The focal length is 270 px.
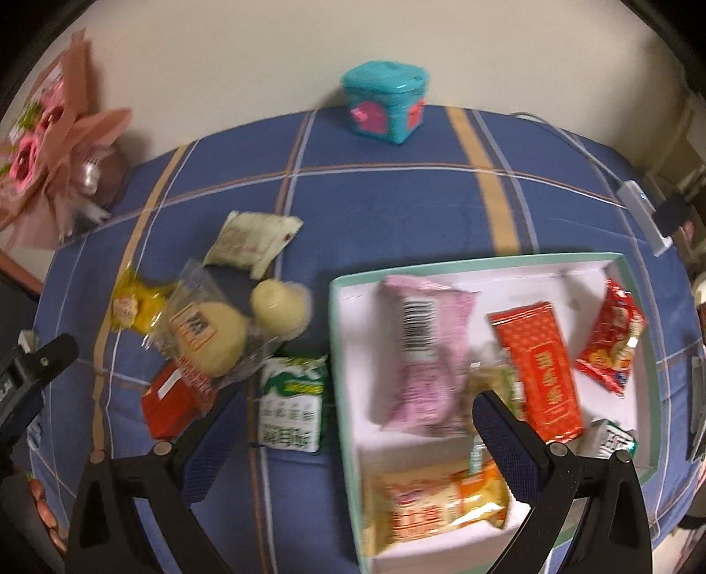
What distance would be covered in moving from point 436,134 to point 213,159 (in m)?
0.30

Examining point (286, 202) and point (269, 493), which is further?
point (286, 202)

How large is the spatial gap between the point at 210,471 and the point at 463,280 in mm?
196

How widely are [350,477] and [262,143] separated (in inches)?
14.65

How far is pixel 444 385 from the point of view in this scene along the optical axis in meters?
0.14

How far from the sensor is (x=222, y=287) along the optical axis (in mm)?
221

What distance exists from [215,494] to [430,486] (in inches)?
6.59

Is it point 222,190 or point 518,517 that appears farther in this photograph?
point 222,190

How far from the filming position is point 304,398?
0.532 ft

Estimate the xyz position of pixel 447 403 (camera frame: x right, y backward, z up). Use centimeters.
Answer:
(5.2, -14.3, -5.3)

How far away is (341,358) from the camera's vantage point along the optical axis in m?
0.17

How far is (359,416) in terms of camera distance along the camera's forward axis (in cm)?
17.6

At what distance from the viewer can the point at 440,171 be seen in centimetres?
24.5

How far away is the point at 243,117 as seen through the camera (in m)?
0.31

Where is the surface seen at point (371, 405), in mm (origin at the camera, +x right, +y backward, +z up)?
(10, -178, -65)

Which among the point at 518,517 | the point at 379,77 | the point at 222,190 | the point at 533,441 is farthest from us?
the point at 222,190

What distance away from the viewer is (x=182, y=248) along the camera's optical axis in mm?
243

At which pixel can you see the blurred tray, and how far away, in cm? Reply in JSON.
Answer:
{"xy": [339, 335], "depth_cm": 17.8}
